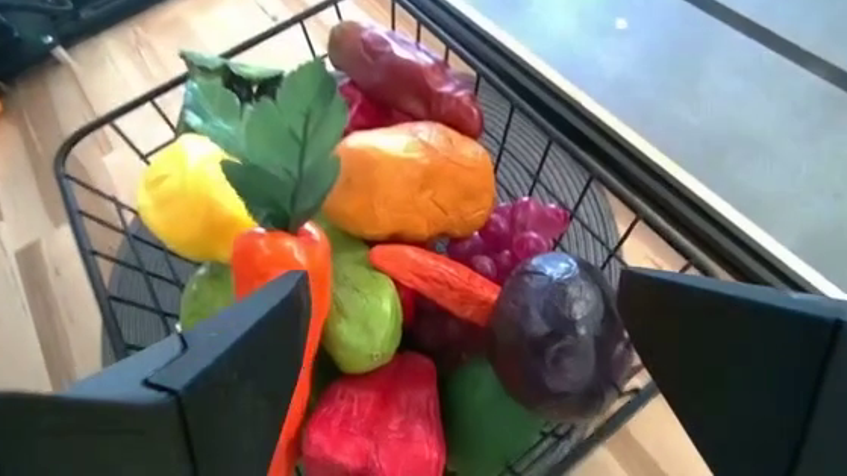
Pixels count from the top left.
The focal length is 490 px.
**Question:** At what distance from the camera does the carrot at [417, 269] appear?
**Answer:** 8.9 inches.

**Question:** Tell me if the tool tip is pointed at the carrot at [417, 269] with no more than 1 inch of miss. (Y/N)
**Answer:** N.

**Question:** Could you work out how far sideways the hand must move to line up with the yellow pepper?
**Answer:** Left 4.4 inches.

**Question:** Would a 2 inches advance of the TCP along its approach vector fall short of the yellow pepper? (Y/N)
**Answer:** Y.

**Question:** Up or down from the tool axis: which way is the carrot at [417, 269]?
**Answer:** Down.

